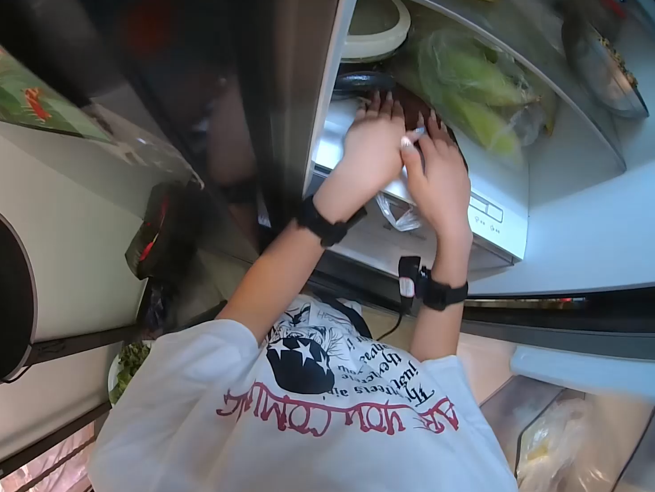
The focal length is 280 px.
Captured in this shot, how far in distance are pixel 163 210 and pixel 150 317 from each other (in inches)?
20.89

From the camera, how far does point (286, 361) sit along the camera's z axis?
262 millimetres

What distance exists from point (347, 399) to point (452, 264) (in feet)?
0.64

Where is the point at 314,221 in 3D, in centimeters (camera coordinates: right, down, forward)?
(-1.4, -2.6, 28.8)

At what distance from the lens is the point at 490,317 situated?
1.256 feet

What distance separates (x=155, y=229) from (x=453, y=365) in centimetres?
95.7

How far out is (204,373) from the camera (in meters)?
0.20

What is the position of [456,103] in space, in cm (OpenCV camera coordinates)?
(18.4, -20.3, 32.2)

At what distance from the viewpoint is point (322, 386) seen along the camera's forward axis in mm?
259

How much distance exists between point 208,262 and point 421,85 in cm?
115.3

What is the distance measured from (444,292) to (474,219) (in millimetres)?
120

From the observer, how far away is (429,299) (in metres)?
0.34

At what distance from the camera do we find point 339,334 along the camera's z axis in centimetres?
35.1

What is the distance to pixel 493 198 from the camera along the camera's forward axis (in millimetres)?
362

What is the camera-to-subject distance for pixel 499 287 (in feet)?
1.41

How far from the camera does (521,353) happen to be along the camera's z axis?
11.88 inches

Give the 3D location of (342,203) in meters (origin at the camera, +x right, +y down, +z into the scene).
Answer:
(0.015, -0.044, 0.288)
